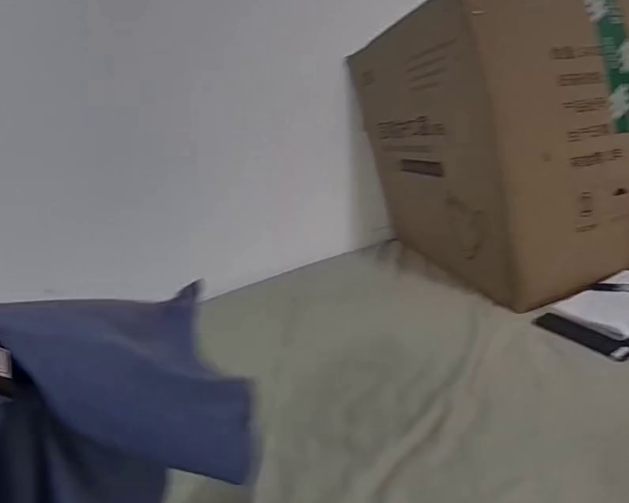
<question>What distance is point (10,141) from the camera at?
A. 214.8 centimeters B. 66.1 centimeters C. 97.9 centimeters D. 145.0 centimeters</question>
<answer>C</answer>
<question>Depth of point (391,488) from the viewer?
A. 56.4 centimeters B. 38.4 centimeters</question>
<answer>B</answer>
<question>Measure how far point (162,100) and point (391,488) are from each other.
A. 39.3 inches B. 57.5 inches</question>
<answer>A</answer>
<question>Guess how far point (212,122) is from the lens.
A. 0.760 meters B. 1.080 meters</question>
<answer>B</answer>
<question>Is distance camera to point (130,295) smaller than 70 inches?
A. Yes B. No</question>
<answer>A</answer>
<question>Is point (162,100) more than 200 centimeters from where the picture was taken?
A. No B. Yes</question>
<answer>A</answer>
